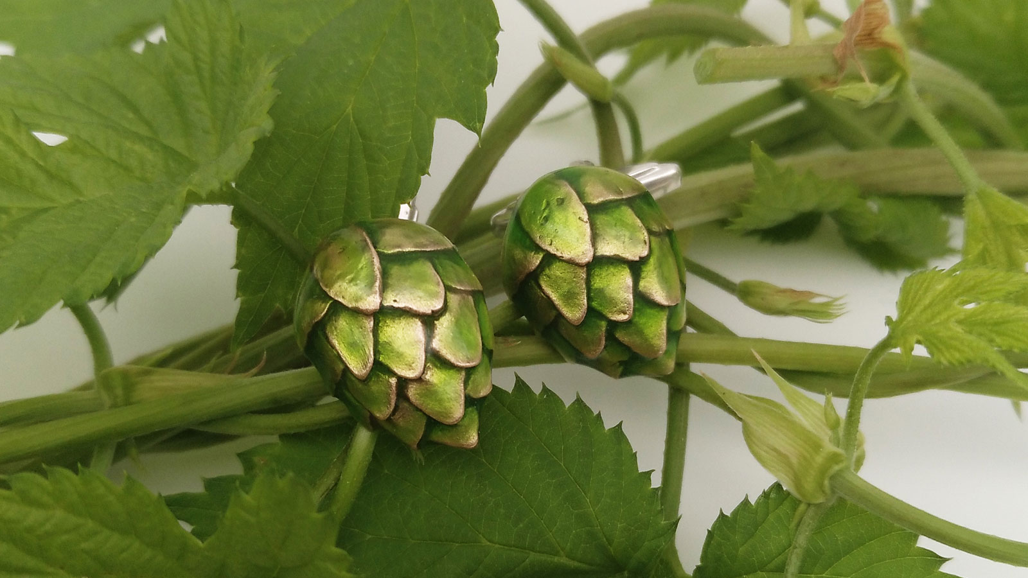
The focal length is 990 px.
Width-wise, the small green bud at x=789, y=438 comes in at 7 millimeters.
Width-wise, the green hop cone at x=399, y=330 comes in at 13 millimeters.
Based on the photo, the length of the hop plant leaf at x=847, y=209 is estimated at 22 millimeters.
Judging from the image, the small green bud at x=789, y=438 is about 14 millimeters long.
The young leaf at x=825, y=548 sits 81 millimeters from the camera.
